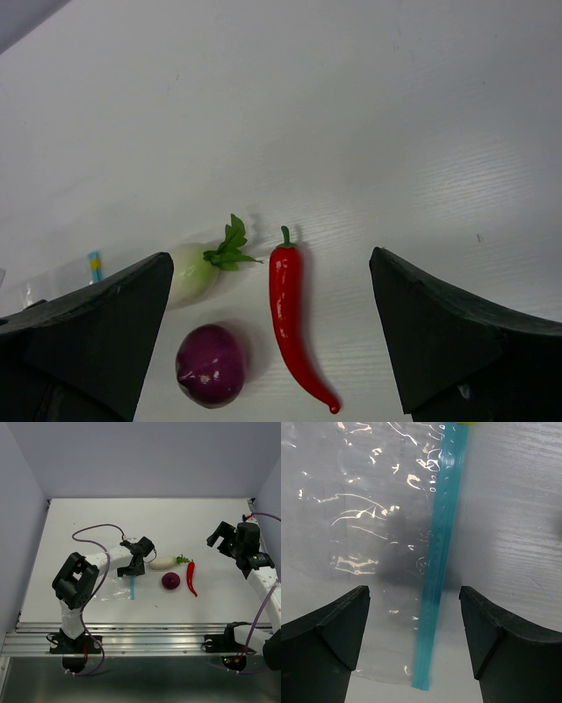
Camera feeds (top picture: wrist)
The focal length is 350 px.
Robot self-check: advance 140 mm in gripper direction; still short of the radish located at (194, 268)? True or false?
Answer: false
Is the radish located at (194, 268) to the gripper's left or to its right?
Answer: Looks like left.
